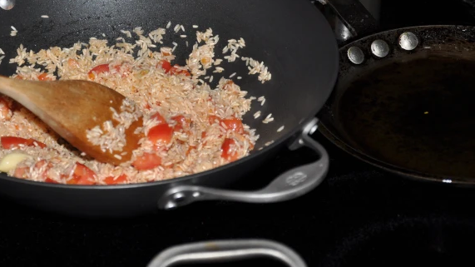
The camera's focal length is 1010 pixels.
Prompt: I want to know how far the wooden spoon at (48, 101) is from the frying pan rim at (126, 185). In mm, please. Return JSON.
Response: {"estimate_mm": 149}

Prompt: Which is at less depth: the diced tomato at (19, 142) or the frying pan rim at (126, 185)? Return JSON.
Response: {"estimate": "frying pan rim"}

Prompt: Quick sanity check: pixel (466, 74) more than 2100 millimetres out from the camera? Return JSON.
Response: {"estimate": false}

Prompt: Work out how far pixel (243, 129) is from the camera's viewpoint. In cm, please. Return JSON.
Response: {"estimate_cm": 84.5}

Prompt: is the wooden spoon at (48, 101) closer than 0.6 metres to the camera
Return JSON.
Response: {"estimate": false}

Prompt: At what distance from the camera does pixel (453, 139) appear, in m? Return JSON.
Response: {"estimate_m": 0.812}

